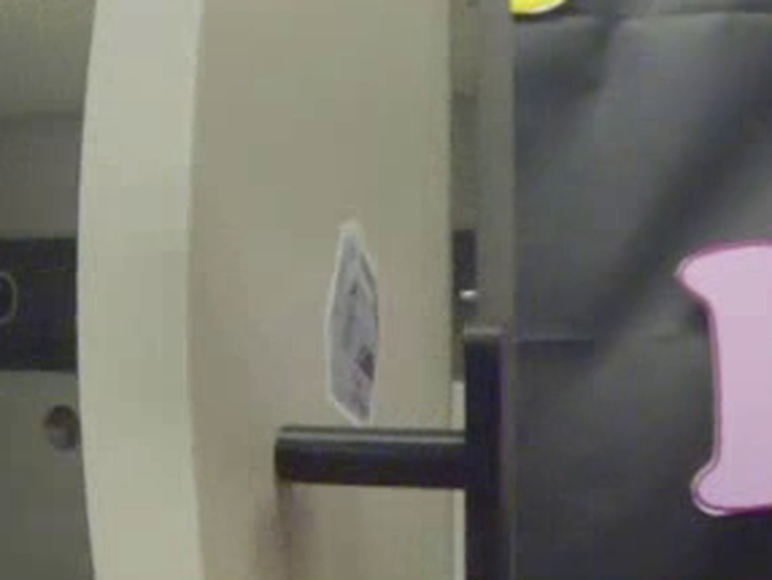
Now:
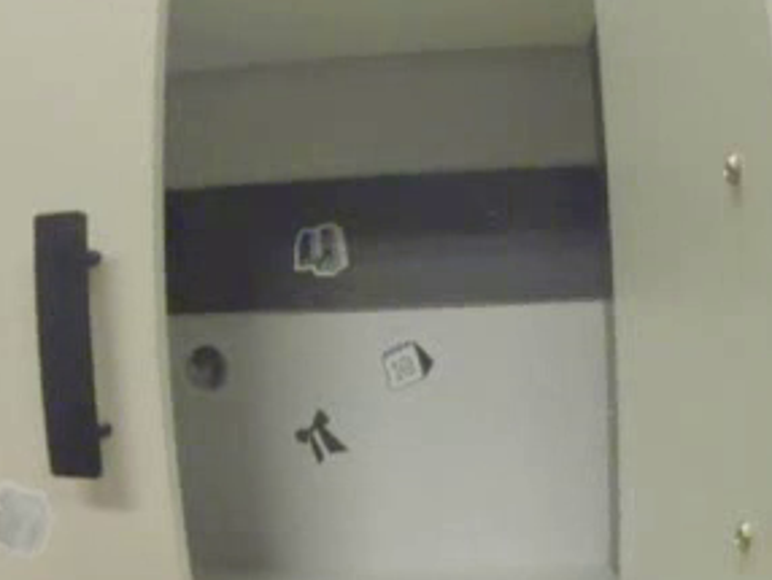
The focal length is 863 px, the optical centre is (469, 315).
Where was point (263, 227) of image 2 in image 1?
hidden
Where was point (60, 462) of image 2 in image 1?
out of view
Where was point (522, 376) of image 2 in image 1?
hidden
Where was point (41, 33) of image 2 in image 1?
out of view
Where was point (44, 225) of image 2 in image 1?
out of view
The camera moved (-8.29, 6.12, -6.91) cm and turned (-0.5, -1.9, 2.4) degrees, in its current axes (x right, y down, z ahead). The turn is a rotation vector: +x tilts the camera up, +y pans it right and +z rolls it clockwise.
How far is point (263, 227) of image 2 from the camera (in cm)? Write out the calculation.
In image 1: hidden, so can't triangulate
Depth ≈ 71.6 cm
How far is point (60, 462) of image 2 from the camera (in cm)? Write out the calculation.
In image 1: out of view, so can't triangulate
Depth ≈ 39.6 cm
